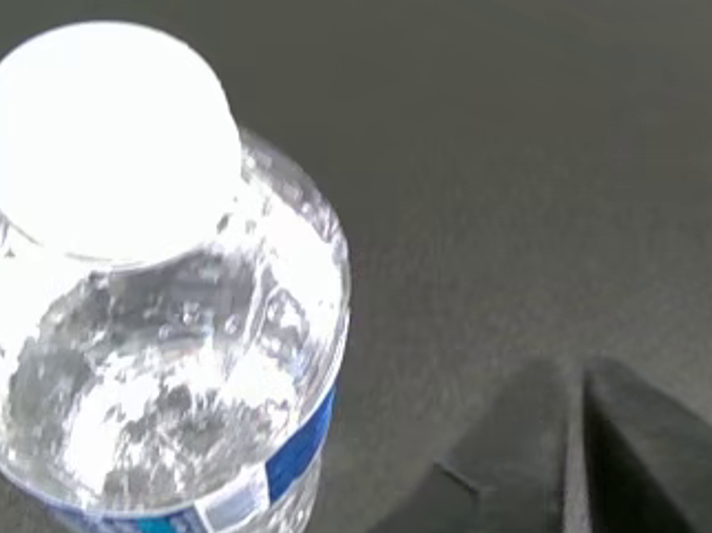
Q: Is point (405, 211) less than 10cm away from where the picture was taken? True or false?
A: false
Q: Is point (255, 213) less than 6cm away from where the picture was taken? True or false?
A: false
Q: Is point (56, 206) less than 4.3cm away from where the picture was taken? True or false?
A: false
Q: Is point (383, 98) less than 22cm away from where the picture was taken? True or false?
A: false
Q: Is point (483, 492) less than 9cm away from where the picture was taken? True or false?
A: true
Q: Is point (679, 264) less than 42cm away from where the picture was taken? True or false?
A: true
